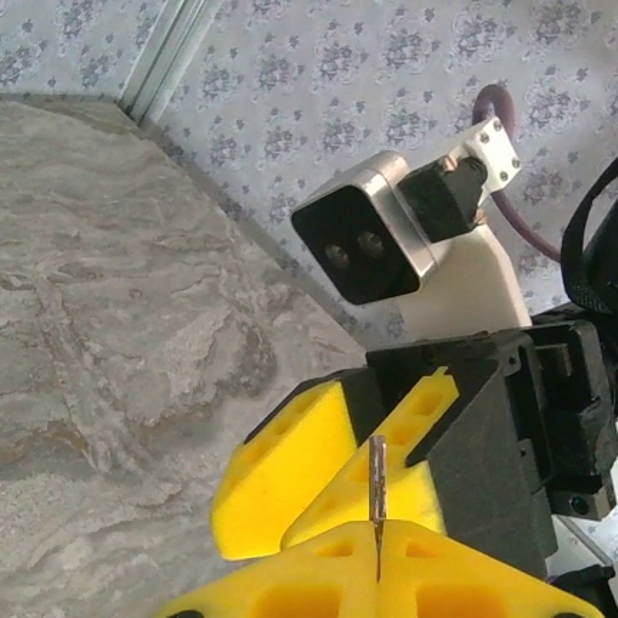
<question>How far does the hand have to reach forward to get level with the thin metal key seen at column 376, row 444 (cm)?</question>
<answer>2.2 cm</answer>
